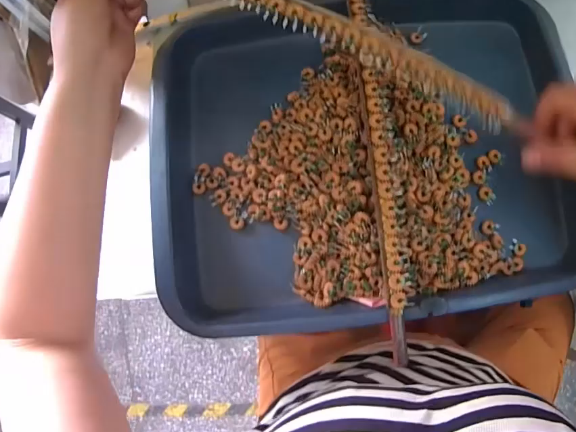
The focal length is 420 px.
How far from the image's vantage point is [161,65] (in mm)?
361

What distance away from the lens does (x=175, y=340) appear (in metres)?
1.219

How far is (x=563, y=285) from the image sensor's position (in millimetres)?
282

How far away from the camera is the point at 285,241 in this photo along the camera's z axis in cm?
35.7

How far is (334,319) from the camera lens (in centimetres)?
31.3

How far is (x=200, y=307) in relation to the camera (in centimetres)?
34.0

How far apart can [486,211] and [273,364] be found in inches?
13.66

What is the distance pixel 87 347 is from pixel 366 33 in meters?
0.284

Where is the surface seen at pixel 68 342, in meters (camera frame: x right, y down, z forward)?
(-0.149, 0.082, 0.240)

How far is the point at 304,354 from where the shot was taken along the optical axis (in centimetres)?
51.1

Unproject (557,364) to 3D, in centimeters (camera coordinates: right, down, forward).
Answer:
(40.3, 22.6, 50.0)

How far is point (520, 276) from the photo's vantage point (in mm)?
310

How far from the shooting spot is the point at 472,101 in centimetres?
24.6

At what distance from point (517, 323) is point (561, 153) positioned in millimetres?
435

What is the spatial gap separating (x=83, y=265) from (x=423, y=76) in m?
0.262

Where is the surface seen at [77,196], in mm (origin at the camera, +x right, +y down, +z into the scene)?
(-140, -14, 250)
